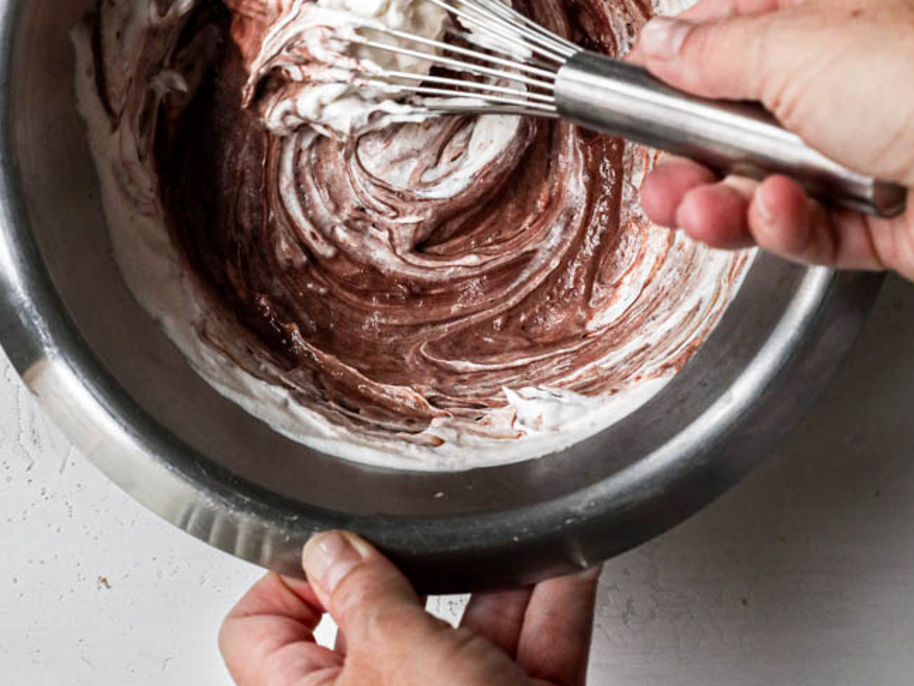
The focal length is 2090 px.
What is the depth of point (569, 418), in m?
0.642
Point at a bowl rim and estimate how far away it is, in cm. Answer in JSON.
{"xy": [16, 244], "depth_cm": 58.1}
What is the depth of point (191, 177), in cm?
68.5
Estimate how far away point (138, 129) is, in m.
0.659
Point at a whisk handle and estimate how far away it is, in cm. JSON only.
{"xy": [708, 133], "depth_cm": 54.5}
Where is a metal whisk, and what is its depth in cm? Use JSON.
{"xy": [587, 95], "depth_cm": 56.9}
